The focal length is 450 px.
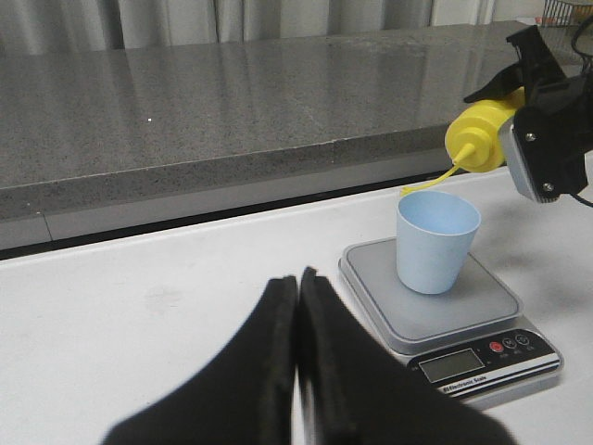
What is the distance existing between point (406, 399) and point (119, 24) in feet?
3.79

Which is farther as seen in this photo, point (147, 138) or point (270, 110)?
point (270, 110)

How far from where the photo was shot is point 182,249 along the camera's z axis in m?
0.57

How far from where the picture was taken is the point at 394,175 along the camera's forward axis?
0.71 metres

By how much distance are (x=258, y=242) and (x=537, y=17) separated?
123.9cm

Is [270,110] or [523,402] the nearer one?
[523,402]

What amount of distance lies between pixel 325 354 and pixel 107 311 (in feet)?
1.52

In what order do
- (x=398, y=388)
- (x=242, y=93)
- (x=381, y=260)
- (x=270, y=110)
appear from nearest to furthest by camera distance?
(x=398, y=388)
(x=381, y=260)
(x=270, y=110)
(x=242, y=93)

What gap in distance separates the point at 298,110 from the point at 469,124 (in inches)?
13.14

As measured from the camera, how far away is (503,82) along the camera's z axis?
1.383 feet

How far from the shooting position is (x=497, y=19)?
1331mm

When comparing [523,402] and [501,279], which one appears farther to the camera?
[501,279]

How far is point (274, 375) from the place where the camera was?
0.236ft

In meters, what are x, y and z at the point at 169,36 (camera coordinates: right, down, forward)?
(-0.306, -0.395, 1.092)

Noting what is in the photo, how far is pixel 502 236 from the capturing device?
1.941 ft

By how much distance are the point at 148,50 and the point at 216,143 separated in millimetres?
560

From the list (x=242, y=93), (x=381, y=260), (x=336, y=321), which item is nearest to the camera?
(x=336, y=321)

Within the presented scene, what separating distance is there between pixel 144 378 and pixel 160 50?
0.83m

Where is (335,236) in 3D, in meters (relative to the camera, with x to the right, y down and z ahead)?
(0.051, 0.046, 0.595)

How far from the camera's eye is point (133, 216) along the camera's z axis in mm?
593

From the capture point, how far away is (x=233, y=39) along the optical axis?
1125 millimetres

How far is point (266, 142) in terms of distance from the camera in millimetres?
616

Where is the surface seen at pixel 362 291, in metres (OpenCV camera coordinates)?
(0.067, 0.091, 0.462)
